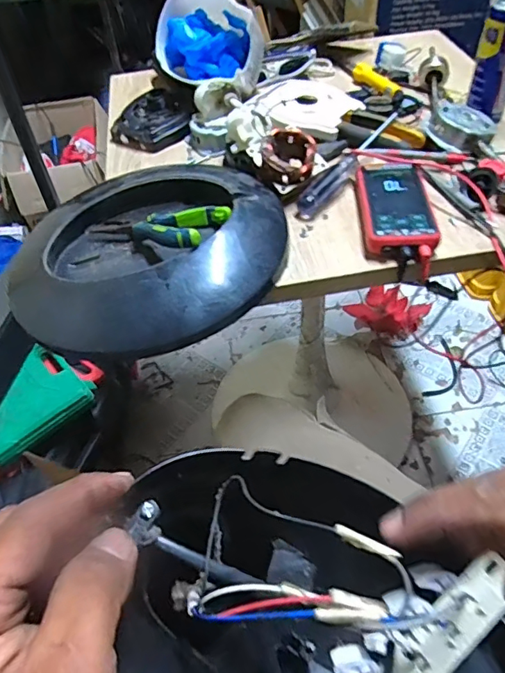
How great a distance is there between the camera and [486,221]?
1.831ft

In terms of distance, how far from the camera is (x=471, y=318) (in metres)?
1.435

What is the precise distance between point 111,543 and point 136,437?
3.545 ft

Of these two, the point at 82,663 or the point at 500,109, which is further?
the point at 500,109

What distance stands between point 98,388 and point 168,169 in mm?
604

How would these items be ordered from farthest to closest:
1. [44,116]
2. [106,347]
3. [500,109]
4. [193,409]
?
[44,116], [193,409], [500,109], [106,347]

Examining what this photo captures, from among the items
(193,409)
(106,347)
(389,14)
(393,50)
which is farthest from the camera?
(193,409)

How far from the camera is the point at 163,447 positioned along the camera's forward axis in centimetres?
123.5

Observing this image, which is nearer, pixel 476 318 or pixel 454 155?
pixel 454 155

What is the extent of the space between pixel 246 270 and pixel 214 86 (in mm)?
316

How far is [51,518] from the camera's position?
20.3 cm

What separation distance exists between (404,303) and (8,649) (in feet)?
4.569

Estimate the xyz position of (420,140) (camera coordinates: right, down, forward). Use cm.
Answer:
(21.6, -25.2, 65.8)

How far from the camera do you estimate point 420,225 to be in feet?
1.750

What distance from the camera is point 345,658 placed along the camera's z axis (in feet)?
0.776

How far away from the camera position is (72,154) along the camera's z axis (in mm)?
1695

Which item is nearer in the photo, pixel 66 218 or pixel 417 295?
pixel 66 218

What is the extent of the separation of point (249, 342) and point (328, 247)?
2.972 ft

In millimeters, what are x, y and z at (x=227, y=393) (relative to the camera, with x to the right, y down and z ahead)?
(-65, 147, 1310)

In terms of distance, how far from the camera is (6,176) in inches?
58.07

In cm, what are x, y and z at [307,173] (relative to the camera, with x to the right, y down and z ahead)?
(6.4, -19.1, 60.1)

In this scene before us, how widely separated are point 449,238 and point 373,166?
138 mm

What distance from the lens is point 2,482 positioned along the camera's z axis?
3.275 ft
